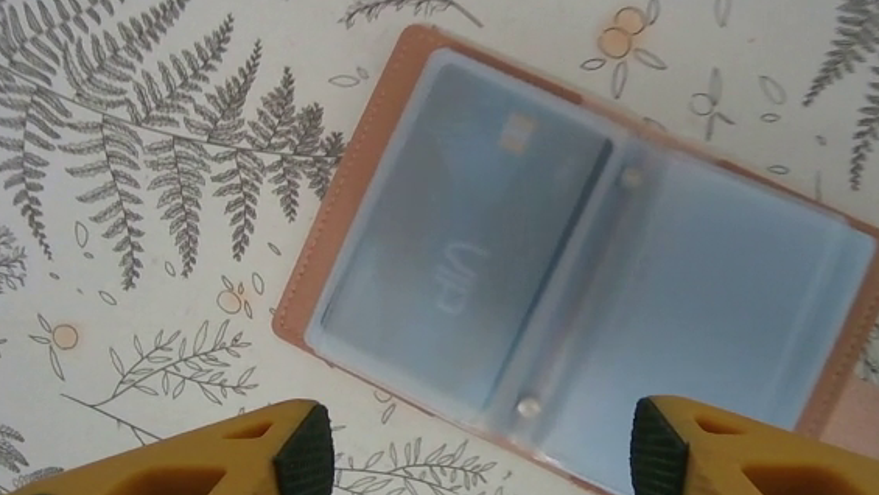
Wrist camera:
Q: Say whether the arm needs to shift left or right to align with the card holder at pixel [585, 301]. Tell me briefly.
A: Going by the photo, right.
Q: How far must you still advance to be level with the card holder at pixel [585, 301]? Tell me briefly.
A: 8 cm or so.
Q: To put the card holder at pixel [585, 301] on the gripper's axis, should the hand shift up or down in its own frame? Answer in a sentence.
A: You'd move down.
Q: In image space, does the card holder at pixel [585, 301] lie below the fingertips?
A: No.
